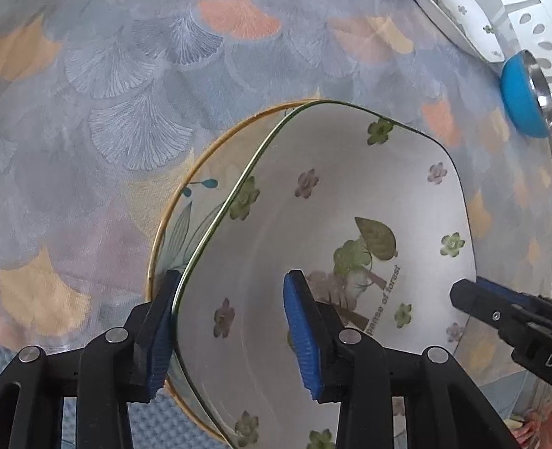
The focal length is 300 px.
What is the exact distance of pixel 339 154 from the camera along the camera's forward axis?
0.466 feet

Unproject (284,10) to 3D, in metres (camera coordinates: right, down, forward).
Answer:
(0.010, -0.129, 0.149)

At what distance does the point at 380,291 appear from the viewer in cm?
16.1

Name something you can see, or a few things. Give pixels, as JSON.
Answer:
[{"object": "yellow-rimmed plate", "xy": [182, 197]}]

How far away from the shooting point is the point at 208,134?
0.13m

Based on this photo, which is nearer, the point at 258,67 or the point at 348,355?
the point at 348,355

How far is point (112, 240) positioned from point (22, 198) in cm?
4.8

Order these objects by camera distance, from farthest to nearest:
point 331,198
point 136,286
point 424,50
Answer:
point 424,50, point 331,198, point 136,286

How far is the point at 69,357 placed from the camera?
62 millimetres

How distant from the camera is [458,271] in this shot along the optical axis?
0.574 feet

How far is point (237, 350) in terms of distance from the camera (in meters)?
0.11

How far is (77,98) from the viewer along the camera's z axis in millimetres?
106

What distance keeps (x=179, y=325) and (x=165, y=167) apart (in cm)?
7.0

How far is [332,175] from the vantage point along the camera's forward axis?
144mm

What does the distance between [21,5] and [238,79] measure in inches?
5.58

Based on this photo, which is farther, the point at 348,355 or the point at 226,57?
the point at 226,57

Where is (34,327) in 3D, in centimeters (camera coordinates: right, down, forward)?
(-10.5, 5.0, 9.7)

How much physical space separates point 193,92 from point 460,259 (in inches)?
7.50
